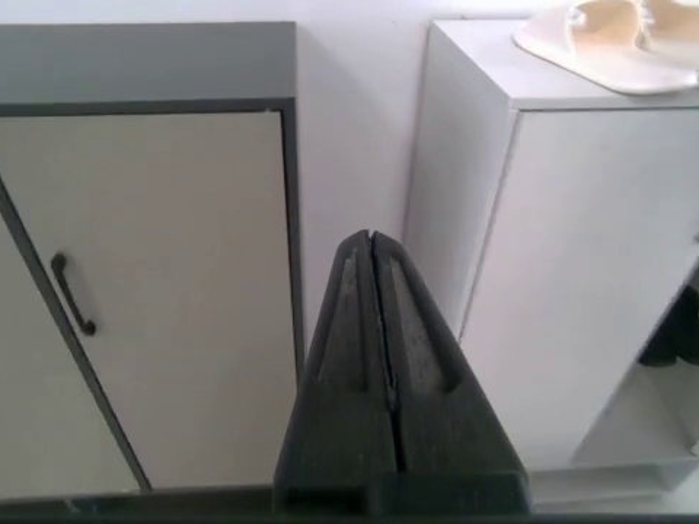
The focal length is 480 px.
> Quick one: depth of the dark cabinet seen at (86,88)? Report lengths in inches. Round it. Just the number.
13
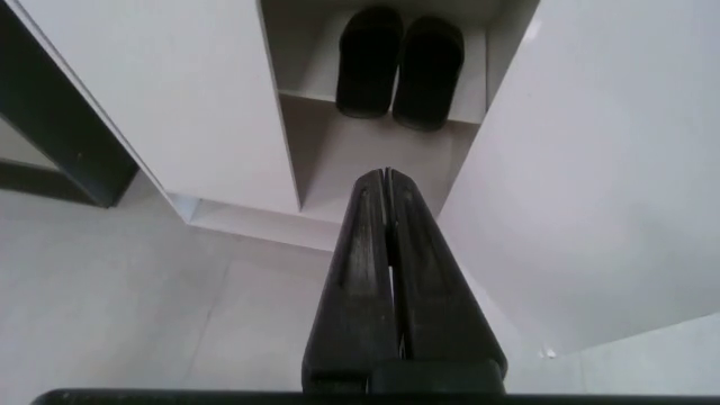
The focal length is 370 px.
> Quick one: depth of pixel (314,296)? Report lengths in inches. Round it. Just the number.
27
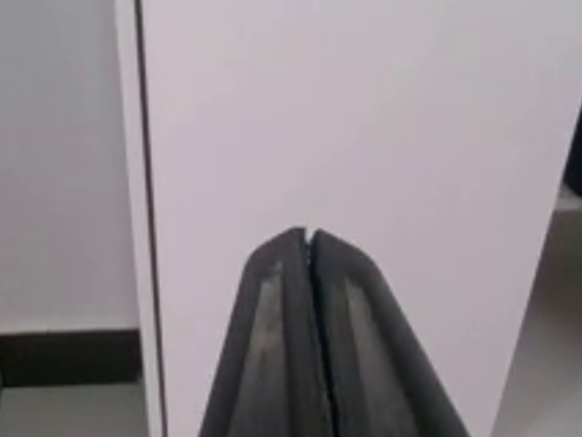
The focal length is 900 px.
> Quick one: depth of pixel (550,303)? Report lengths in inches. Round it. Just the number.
32
